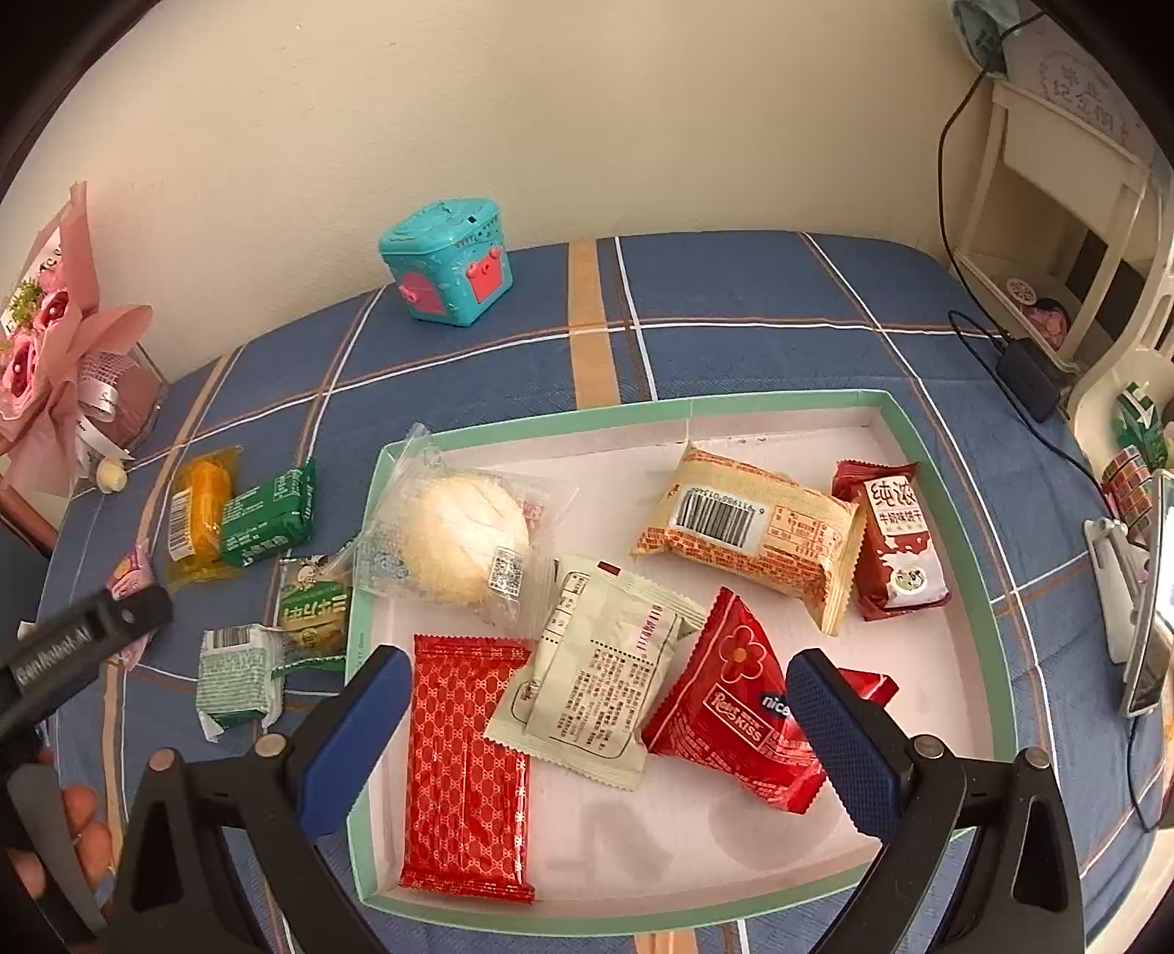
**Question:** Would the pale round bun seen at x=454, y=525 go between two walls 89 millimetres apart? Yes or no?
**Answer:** yes

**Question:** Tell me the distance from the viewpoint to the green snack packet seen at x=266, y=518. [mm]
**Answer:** approx. 223 millimetres

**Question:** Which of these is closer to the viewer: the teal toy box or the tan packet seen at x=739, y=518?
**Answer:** the tan packet

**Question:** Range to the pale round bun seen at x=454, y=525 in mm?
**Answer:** approx. 179 millimetres

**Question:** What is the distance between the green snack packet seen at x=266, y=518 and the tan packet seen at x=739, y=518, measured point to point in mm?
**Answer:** approx. 263 millimetres

